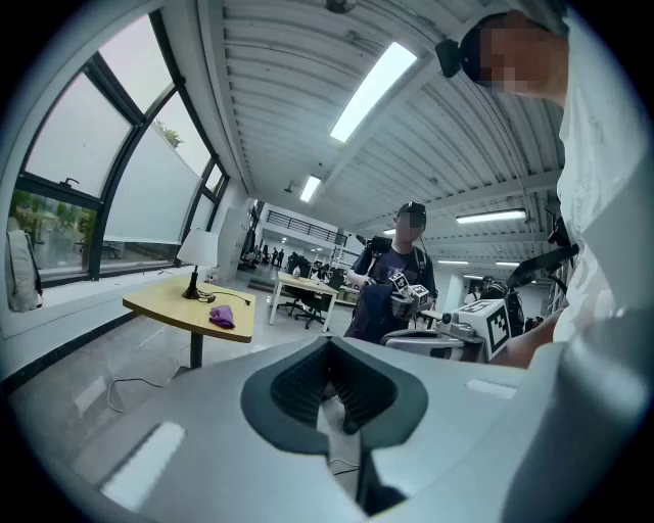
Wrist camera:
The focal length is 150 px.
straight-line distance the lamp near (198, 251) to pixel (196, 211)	2.7 m
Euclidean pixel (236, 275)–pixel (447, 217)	5.8 m
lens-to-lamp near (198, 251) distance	0.6 m
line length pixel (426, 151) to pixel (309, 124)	1.6 m
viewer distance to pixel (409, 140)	1.5 m
